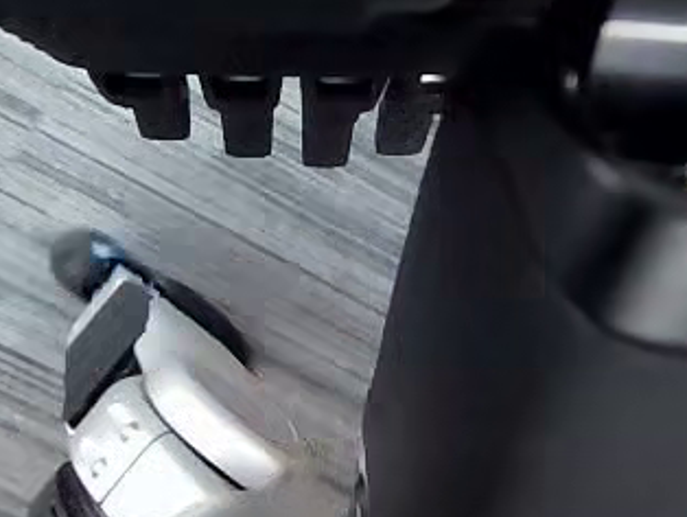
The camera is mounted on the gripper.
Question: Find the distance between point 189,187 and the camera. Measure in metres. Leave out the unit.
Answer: 0.593

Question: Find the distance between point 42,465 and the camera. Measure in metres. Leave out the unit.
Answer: 0.558

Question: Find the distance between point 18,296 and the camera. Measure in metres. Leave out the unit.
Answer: 0.556

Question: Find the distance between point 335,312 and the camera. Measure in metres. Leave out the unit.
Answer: 0.622

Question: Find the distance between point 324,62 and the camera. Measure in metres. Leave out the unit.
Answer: 0.076

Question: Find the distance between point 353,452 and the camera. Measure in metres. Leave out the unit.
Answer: 0.621

